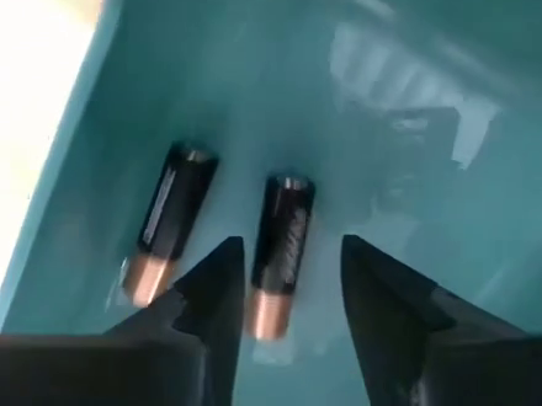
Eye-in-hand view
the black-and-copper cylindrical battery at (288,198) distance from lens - 11 cm.
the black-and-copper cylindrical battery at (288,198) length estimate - 5 cm.
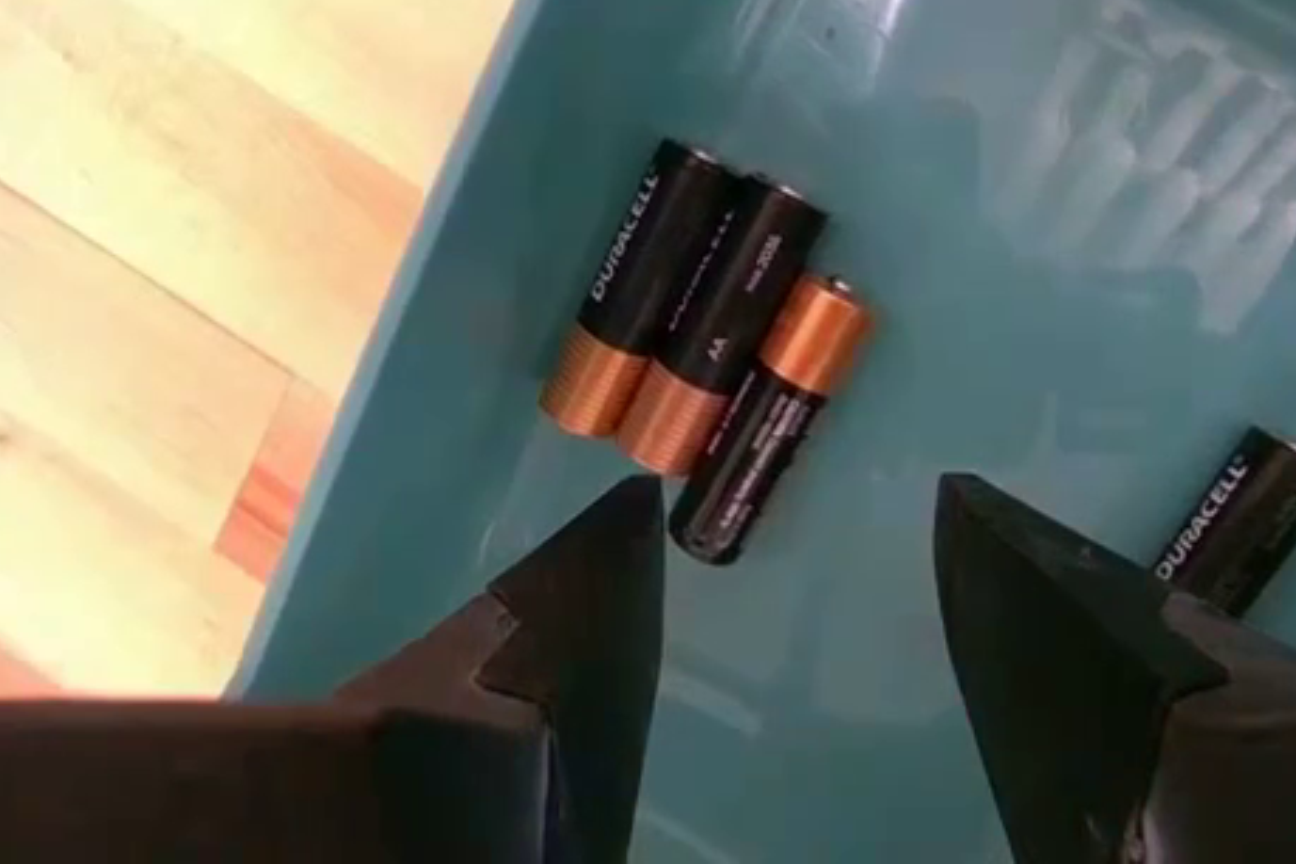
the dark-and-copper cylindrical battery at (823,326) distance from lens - 14 cm.
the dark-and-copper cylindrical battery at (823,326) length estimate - 5 cm.
